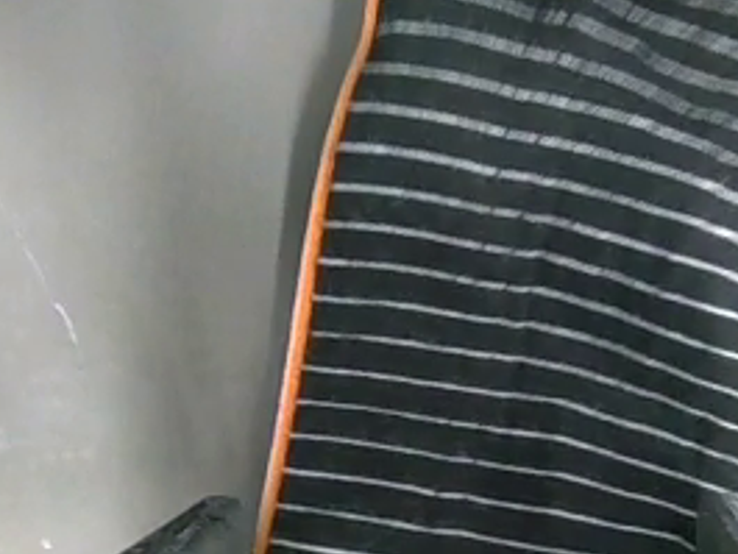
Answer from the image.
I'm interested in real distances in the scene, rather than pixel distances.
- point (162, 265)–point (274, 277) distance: 15 millimeters.
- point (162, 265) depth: 153 millimeters.
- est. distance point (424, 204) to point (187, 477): 51 millimeters.
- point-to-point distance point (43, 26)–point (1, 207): 24 millimeters.
